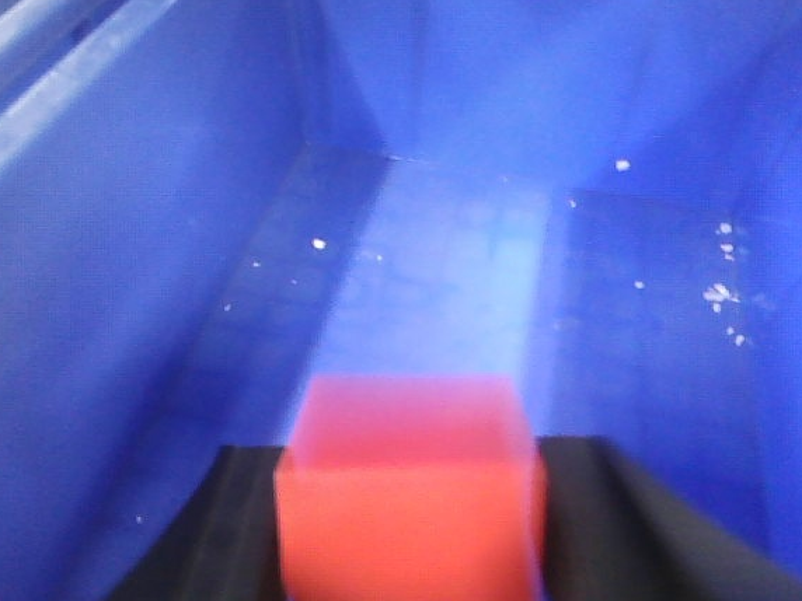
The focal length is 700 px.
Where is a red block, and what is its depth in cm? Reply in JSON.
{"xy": [411, 482], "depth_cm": 9.0}
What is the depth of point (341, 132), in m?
0.498
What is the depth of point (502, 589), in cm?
9.3
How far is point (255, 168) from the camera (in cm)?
43.2
